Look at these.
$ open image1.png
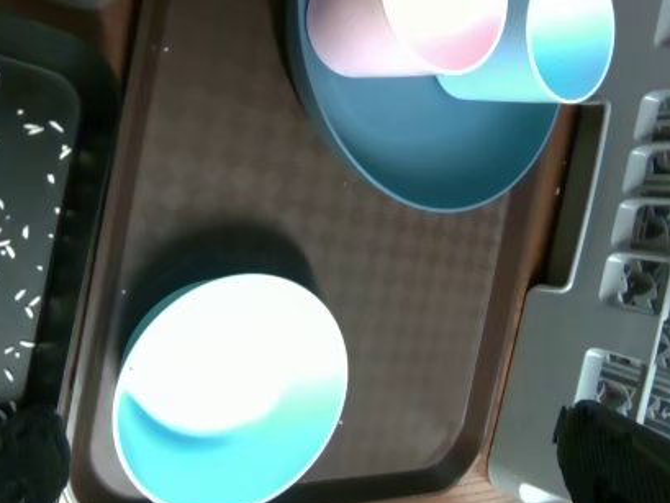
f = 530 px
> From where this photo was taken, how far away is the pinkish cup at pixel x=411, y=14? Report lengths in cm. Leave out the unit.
26.8
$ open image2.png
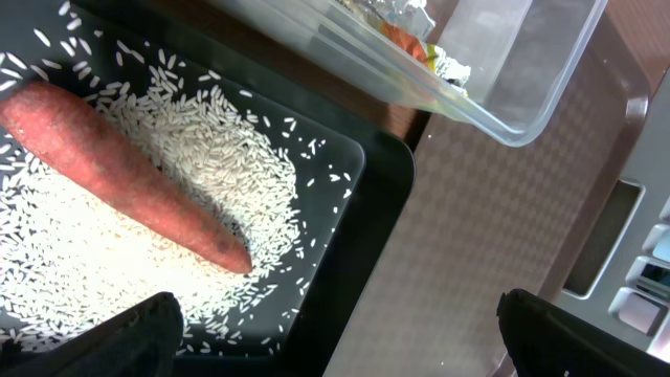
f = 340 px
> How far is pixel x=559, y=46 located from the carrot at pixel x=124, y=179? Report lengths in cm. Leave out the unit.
20.4
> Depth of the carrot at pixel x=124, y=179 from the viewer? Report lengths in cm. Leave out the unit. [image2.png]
14.2
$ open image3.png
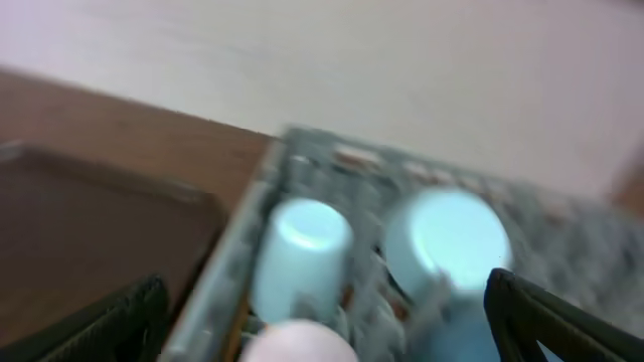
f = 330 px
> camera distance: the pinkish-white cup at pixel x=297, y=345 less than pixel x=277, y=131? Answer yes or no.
Yes
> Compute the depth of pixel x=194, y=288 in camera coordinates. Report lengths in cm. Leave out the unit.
28.9
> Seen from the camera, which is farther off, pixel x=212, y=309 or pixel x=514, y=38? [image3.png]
pixel x=514, y=38
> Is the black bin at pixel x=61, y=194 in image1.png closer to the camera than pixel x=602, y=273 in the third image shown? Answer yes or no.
Yes
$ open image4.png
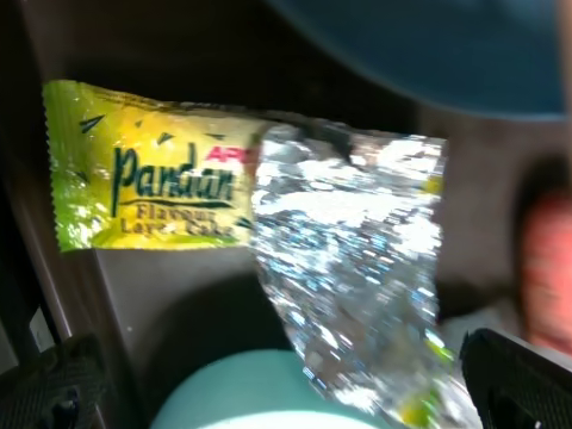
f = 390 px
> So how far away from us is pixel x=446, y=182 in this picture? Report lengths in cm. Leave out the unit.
15.0
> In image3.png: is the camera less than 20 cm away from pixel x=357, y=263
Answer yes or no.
No
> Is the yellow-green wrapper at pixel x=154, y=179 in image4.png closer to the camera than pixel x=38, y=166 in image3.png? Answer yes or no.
Yes
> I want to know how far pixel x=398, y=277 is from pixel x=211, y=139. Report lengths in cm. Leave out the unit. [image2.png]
18.2
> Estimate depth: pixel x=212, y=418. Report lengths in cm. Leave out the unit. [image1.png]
29.3
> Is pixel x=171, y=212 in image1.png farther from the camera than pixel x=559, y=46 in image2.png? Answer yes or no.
Yes
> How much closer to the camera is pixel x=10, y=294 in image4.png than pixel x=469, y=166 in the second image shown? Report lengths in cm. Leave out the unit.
15.3
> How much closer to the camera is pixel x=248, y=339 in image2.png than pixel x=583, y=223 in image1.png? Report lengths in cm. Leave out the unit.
18.1
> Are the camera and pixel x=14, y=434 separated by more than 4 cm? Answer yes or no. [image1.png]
Yes
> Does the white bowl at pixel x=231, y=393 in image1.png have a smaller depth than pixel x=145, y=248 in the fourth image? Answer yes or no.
No
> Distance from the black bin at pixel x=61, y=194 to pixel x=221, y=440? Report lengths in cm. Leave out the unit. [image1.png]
15.6
